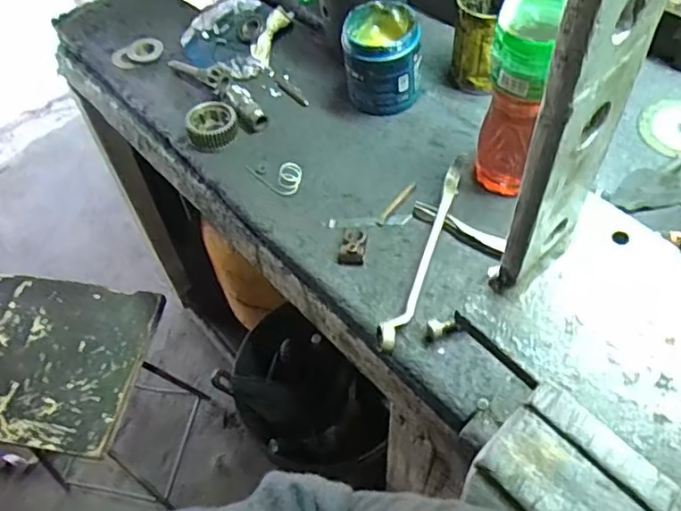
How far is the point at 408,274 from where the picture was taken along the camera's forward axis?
0.62 meters

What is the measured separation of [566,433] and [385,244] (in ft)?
1.34

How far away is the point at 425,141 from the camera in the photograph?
734 mm

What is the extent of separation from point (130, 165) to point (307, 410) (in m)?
0.54

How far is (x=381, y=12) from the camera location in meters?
0.72

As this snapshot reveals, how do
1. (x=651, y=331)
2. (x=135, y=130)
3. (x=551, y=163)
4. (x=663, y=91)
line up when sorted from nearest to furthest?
(x=551, y=163) → (x=651, y=331) → (x=663, y=91) → (x=135, y=130)

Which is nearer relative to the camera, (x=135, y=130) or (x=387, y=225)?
(x=387, y=225)

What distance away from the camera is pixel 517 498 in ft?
0.80

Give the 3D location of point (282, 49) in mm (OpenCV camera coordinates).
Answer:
(-80, -284, 834)

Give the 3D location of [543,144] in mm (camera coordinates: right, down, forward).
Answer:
(72, -40, 215)

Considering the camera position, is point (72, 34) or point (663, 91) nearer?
point (663, 91)

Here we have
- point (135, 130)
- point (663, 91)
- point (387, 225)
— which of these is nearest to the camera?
point (387, 225)

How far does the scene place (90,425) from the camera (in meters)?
0.90

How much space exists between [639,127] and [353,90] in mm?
338

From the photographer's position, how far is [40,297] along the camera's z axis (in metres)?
1.04

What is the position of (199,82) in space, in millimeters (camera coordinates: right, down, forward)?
(-191, -234, 819)

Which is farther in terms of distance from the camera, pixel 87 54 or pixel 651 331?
pixel 87 54

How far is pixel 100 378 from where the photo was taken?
0.94m

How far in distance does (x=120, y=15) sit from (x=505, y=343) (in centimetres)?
81.9

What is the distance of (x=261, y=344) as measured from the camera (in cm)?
106.1

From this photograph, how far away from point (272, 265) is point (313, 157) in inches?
5.65

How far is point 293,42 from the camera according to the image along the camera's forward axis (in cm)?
84.0

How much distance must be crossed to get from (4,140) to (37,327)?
55.27 inches
